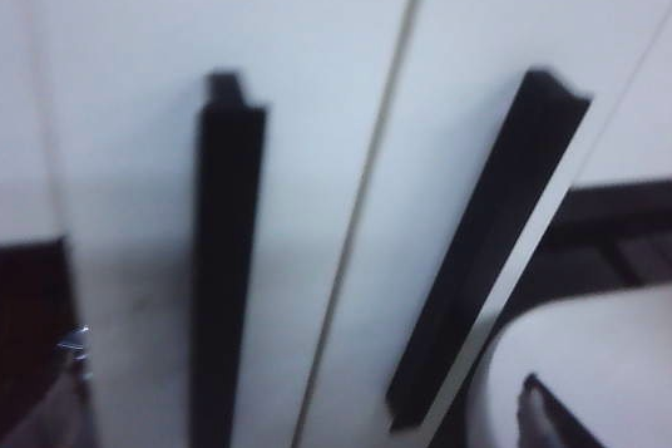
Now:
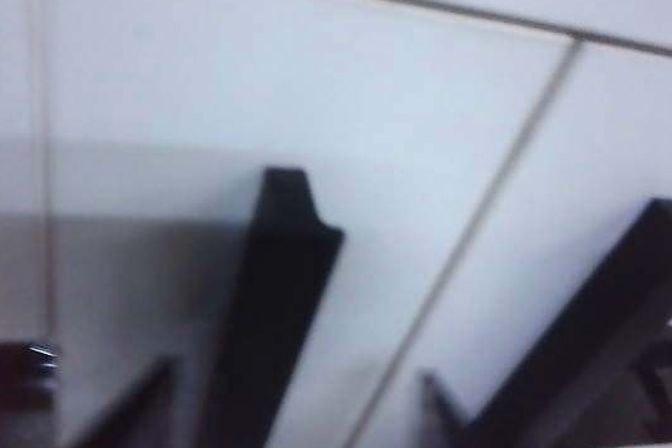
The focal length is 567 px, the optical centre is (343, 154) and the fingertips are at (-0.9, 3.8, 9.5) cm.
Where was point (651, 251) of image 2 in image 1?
[531, 112]
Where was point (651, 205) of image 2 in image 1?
[526, 76]
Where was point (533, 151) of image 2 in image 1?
[416, 41]
